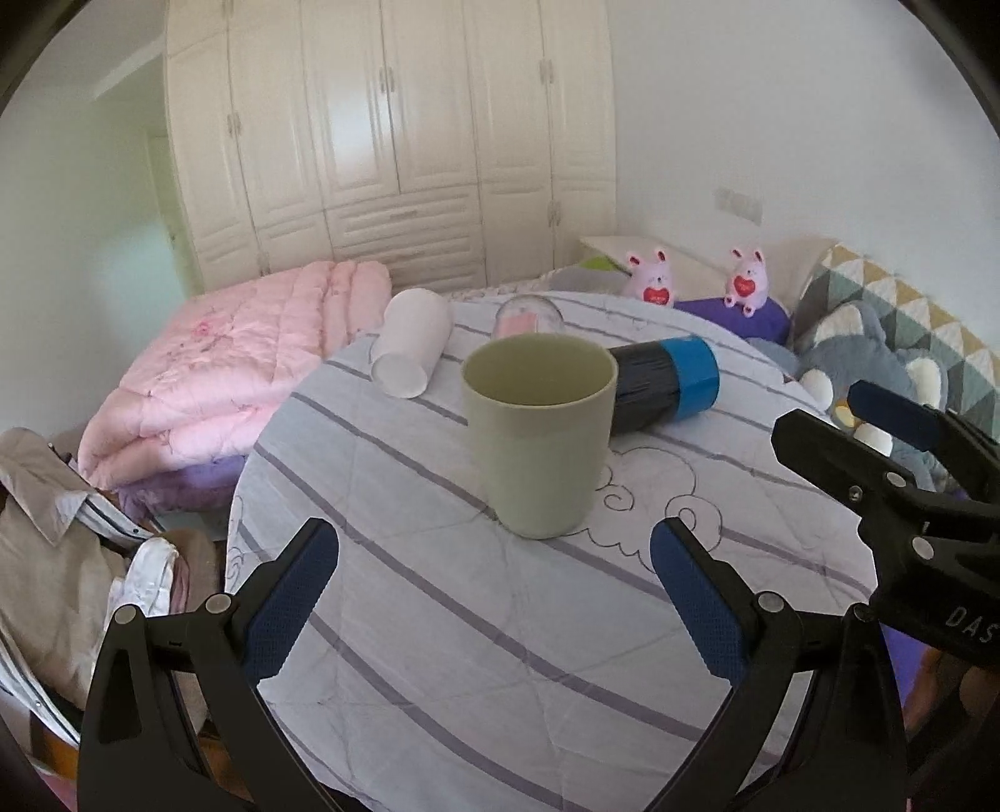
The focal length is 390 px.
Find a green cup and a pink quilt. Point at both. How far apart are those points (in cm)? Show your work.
Green cup: pixel (539, 437), depth ≈ 16.9 cm
Pink quilt: pixel (237, 368), depth ≈ 74.3 cm
Gap in the image plane ≈ 61.7 cm
Depth gap = 74.3 - 16.9 = 57.4 cm
Distance = √(gap in the image plane² + depth gap²) = √(61.7² + 57.4²) = 84.3 cm
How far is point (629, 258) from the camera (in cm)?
68.3
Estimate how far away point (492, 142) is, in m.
1.601
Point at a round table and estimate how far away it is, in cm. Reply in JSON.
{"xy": [475, 656], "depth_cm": 16.6}
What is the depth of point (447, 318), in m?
0.373
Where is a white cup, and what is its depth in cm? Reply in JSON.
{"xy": [412, 344], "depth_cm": 32.4}
